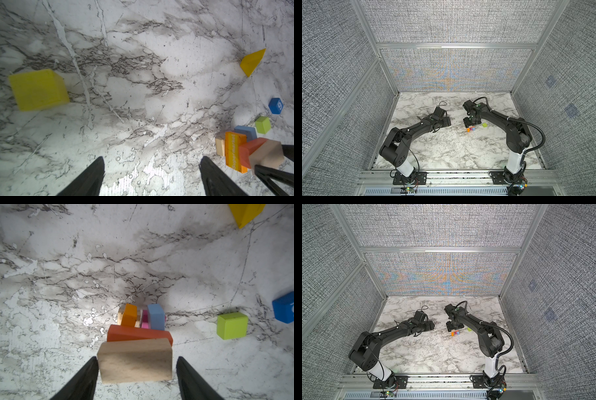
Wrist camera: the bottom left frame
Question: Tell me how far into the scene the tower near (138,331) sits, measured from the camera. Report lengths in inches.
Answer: Depth: 4 inches.

